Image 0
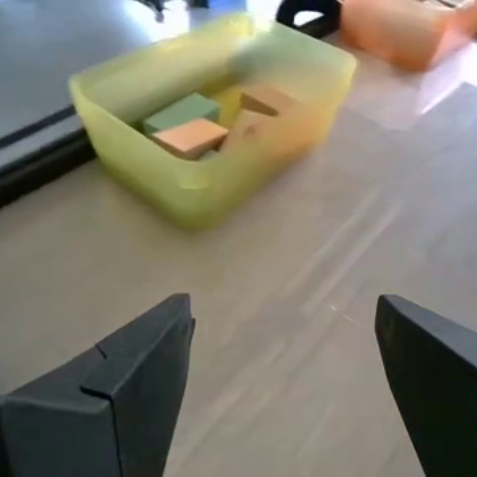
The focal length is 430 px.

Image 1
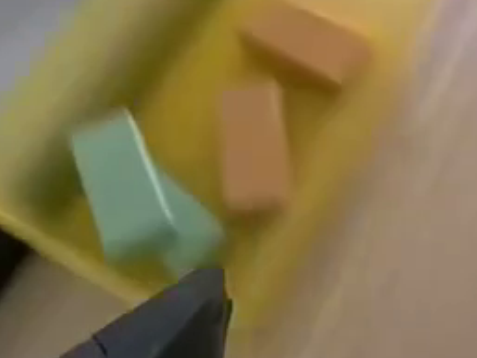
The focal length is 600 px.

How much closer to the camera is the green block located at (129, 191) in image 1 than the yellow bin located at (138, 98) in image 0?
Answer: 14.7 cm
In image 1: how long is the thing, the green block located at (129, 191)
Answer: 4.4 cm
